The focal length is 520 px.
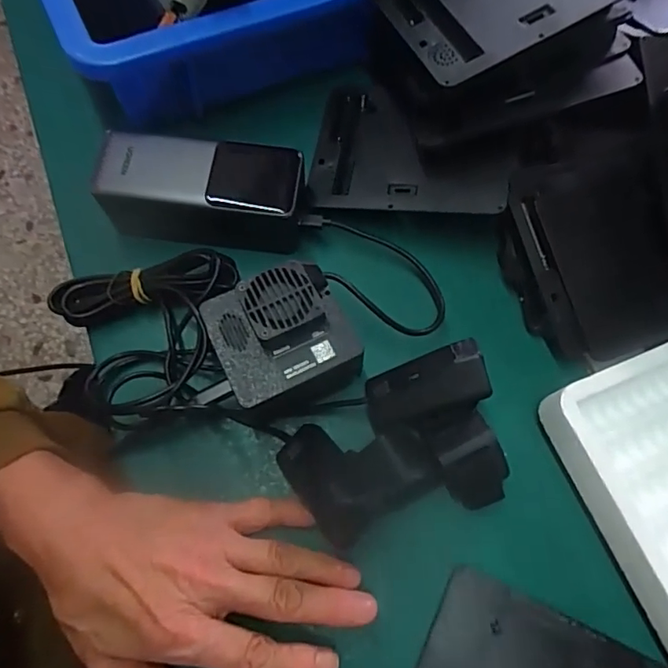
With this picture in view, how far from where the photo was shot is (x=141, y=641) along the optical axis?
0.247 metres

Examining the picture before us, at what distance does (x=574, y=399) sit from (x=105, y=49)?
0.338 metres

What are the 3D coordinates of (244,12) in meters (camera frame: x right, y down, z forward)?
(-0.055, -0.200, 0.321)

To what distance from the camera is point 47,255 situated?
1206 millimetres

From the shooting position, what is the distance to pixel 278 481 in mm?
310

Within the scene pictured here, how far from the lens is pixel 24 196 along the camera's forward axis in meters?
1.267

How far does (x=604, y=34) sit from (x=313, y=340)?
9.94 inches

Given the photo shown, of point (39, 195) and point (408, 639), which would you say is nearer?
point (408, 639)

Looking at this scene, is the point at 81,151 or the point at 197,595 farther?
the point at 81,151

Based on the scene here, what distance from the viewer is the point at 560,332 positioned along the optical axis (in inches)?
13.14

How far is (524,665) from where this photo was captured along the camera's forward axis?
285 millimetres

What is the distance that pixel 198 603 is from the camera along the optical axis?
0.253 metres

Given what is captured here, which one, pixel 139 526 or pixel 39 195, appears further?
pixel 39 195

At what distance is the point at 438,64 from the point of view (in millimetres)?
297

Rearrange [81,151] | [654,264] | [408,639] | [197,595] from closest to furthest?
[197,595]
[408,639]
[654,264]
[81,151]

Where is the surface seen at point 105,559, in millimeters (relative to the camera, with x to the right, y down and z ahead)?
(-114, 112, 257)

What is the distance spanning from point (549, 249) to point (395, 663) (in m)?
0.268

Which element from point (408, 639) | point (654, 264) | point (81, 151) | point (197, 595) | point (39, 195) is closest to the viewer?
point (197, 595)

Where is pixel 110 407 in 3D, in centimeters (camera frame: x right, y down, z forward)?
(-12.7, 4.2, 29.3)

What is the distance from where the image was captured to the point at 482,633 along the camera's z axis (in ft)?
0.949

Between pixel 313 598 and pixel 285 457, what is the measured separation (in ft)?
0.242

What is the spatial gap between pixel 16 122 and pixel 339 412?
4.764 feet

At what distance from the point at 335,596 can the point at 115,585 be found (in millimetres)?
110
